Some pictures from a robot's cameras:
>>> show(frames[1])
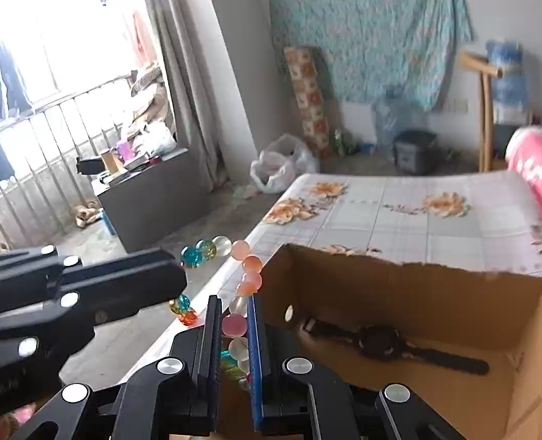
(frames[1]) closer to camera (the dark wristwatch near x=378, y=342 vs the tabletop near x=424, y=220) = the dark wristwatch
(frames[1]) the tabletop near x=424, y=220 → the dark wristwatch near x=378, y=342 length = 287 mm
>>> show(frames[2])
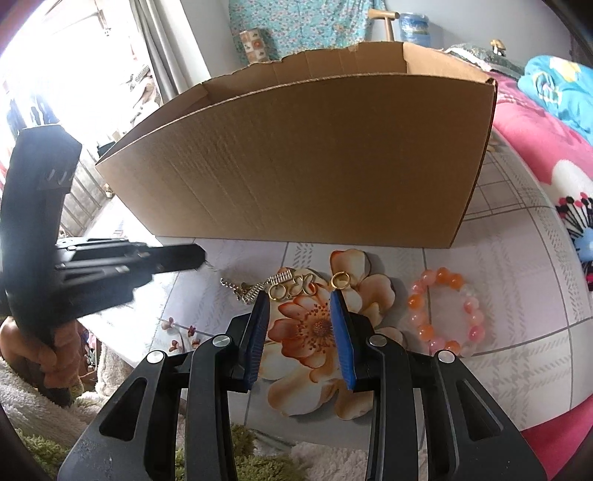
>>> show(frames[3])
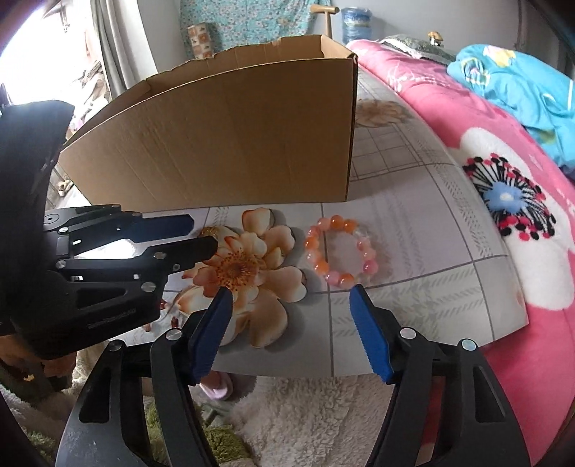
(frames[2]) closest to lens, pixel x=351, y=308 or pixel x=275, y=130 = pixel x=275, y=130
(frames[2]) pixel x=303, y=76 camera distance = 242 mm
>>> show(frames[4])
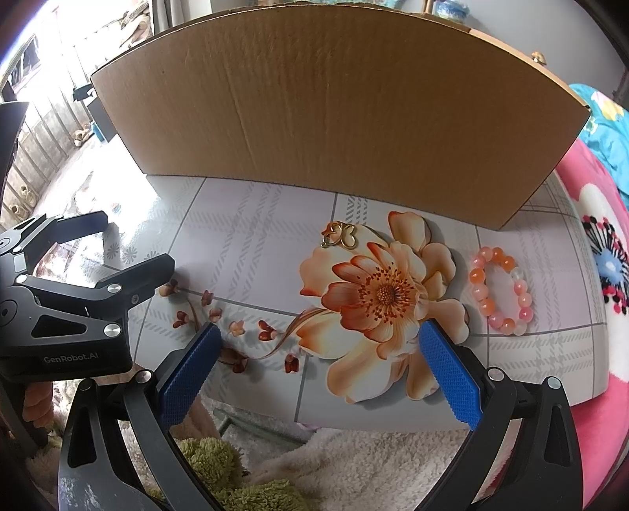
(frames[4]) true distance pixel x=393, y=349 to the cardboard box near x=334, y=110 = 116 mm
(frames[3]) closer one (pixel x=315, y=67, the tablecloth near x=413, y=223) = pixel x=315, y=67
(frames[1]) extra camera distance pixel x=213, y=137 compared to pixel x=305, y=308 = 1579 mm
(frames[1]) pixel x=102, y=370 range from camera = 937 mm
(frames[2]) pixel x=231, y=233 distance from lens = 183 mm
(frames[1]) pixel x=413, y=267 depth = 271 mm
